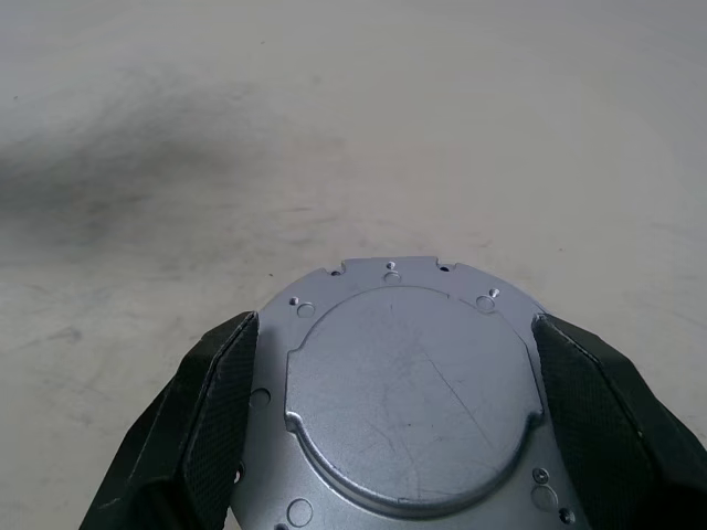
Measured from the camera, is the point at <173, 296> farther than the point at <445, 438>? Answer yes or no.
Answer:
yes
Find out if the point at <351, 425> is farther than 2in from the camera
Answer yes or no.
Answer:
yes
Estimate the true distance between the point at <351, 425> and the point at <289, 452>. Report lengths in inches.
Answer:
It's about 0.5in.
